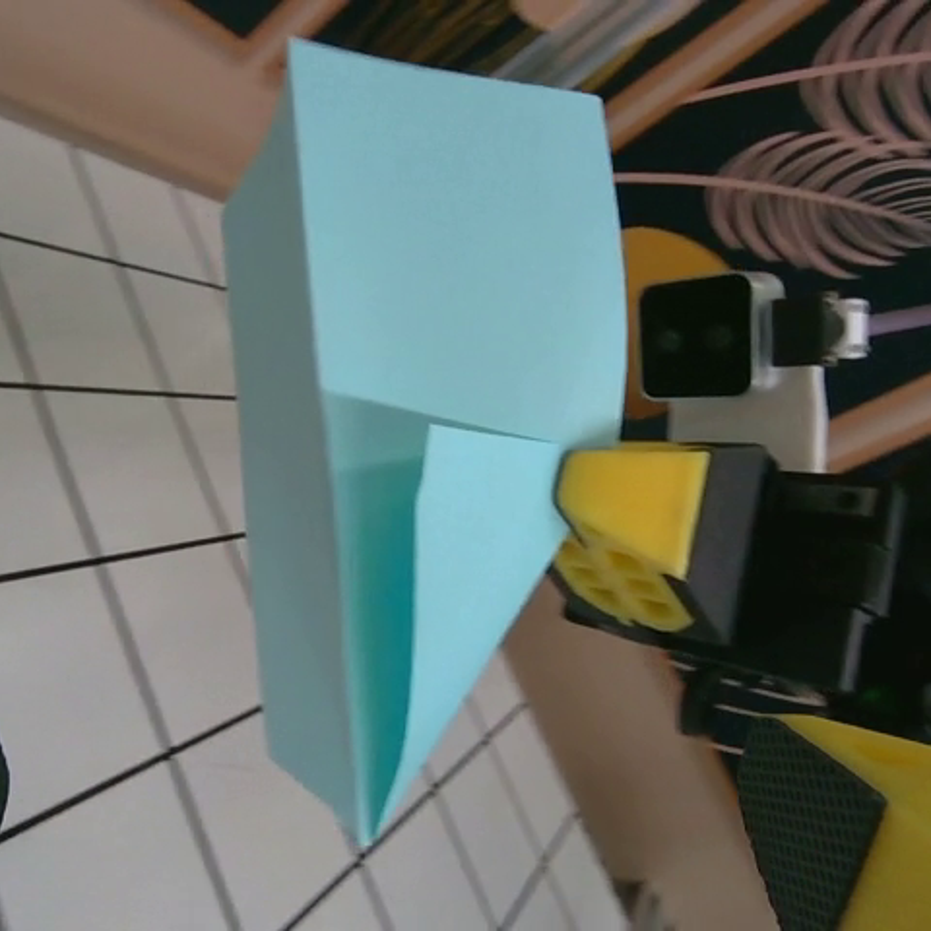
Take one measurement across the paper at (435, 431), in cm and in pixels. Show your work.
True size ~ 16.4 cm
Opposite edges: (409, 66), (456, 710)
Size in the image = sqrt((456 - 409)**2 + (710 - 66)**2) = 646 px
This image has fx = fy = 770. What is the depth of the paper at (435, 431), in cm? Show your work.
Distance from the camera = focal length * true size / size in the image = 770 * 16.4 / 646 = 19.5 cm
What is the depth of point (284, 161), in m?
0.19
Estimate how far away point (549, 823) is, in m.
0.62
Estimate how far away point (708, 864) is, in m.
0.69
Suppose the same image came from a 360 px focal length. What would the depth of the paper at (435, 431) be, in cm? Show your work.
Distance from the camera = focal length * true size / size in the image = 360 * 16.4 / 646 = 9.1 cm
